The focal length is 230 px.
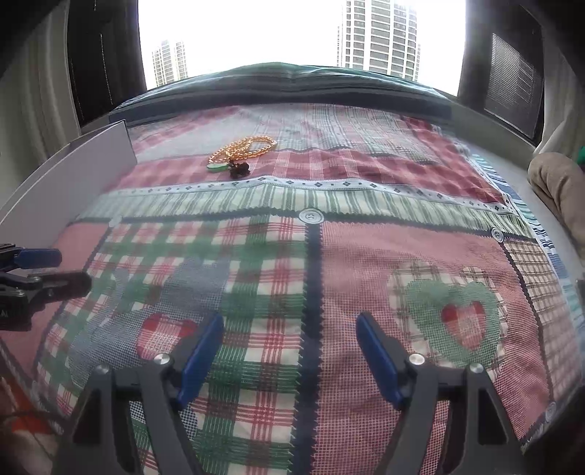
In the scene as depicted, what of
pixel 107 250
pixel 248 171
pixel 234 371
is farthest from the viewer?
pixel 248 171

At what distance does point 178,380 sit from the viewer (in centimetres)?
6.2

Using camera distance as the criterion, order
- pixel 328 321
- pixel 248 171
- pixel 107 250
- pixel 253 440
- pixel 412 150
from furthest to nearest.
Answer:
pixel 412 150, pixel 248 171, pixel 107 250, pixel 328 321, pixel 253 440

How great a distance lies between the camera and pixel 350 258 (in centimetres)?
17.1

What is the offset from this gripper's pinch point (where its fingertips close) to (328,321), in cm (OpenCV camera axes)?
(2.4, 0.8, 0.8)

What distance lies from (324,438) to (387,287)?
111 mm

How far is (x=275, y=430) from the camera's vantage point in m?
0.09

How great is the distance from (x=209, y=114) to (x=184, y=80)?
0.711 ft

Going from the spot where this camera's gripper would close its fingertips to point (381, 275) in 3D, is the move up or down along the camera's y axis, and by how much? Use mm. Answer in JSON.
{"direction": "up", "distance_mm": 19}

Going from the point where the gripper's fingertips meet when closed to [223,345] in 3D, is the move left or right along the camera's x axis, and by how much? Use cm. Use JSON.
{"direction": "left", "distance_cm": 4.2}

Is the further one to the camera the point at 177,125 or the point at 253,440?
the point at 177,125

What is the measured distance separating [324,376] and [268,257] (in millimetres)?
97

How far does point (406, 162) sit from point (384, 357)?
0.33 meters

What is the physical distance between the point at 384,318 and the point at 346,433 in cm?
7.9

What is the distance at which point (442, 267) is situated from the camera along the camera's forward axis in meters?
0.16

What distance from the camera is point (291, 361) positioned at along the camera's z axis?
0.399ft

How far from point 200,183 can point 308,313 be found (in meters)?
0.22

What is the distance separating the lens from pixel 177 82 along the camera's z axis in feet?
1.72

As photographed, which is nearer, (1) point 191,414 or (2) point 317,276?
(1) point 191,414

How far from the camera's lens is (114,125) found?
263mm

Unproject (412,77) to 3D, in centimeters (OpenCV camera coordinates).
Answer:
(46.6, -65.7, 55.2)

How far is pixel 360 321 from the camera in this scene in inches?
4.09

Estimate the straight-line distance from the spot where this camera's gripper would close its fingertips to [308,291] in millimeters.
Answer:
28

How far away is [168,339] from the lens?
128 millimetres

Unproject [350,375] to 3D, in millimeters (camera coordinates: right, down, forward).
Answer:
(36, 72, 114)

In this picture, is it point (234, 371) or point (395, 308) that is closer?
point (234, 371)

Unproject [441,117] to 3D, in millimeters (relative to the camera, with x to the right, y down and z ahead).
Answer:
(479, -423, 489)
